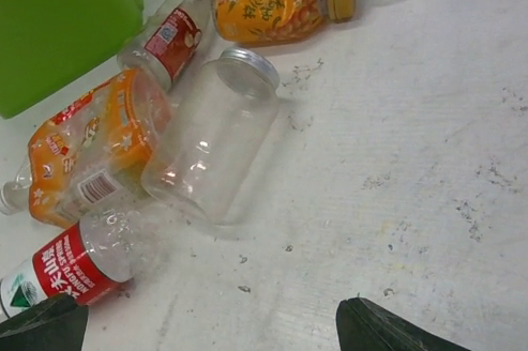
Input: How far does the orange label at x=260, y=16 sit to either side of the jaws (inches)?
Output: To line the gripper up with the orange label at x=260, y=16, it needs to move 1.5 inches to the right.
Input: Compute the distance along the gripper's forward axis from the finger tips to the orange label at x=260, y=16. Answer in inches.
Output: Projected onto the approach axis, the distance from the fingertips to the orange label at x=260, y=16 comes to 12.4 inches.
